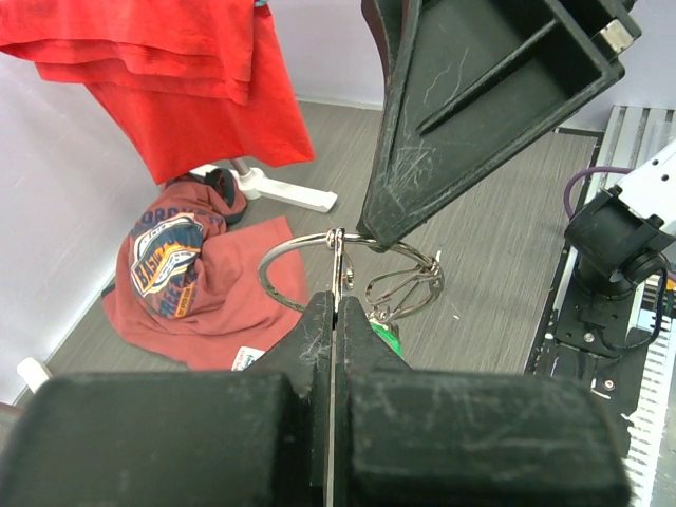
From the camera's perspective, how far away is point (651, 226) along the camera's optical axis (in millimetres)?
377

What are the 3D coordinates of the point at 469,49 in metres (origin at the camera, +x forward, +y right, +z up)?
(0.131, 0.042, 0.066)

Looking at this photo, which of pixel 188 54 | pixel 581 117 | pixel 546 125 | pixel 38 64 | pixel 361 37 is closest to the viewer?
pixel 546 125

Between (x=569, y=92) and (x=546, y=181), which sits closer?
(x=569, y=92)

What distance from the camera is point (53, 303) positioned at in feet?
2.340

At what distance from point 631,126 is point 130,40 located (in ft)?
2.270

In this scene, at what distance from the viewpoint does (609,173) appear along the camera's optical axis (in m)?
0.585

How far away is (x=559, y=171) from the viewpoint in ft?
2.015

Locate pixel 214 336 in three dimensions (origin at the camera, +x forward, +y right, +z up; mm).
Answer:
(621, -185, -122)

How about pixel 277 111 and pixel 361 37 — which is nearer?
pixel 277 111

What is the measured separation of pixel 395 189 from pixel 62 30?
0.553 m

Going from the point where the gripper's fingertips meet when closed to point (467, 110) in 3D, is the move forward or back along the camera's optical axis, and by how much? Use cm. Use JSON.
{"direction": "back", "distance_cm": 1.8}

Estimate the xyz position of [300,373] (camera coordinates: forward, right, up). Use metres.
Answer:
(0.078, -0.007, -0.022)

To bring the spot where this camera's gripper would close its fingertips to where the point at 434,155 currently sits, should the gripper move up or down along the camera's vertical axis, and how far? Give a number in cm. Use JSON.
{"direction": "up", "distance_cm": 4.9}

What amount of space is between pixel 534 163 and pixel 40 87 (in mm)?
757

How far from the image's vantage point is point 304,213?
712mm

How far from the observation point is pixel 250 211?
29.51 inches

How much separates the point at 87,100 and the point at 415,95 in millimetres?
724

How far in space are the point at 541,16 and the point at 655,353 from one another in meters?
0.477

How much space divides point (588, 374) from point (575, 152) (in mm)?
341

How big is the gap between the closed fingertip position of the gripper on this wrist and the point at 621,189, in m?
0.380

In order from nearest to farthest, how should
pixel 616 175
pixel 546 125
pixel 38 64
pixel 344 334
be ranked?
pixel 344 334
pixel 546 125
pixel 38 64
pixel 616 175

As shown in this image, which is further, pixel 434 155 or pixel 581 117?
pixel 581 117

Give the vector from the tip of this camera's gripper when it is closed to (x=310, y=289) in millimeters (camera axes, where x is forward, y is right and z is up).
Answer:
(480, -41, -35)

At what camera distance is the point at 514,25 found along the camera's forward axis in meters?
0.128

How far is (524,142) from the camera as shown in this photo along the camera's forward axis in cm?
12.7

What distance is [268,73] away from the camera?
52.3cm
